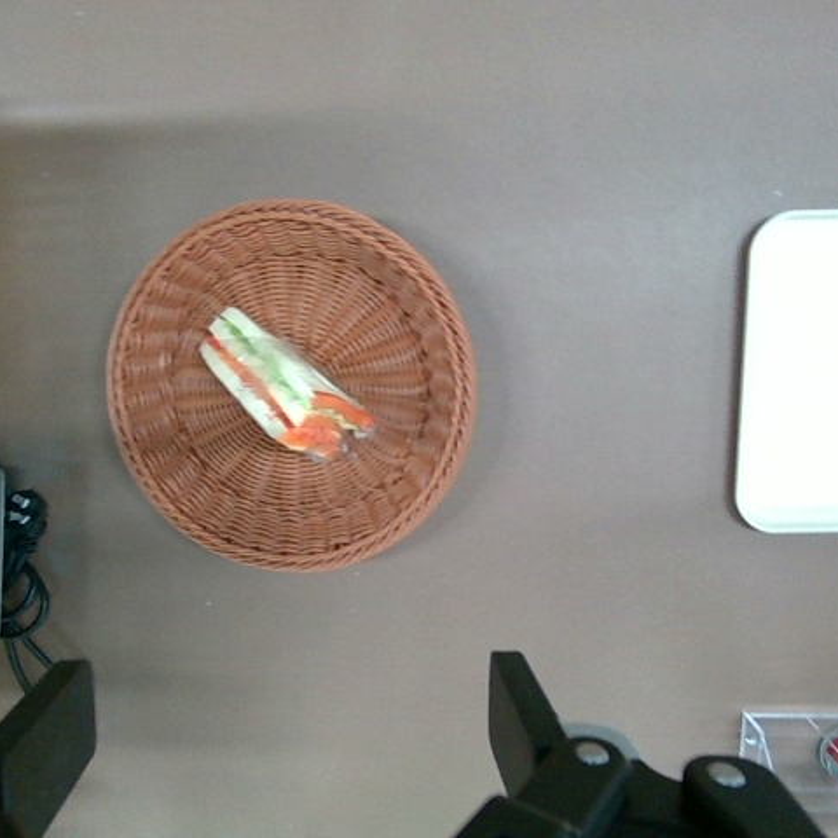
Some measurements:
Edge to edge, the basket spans 29 cm.
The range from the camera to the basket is 56 cm.
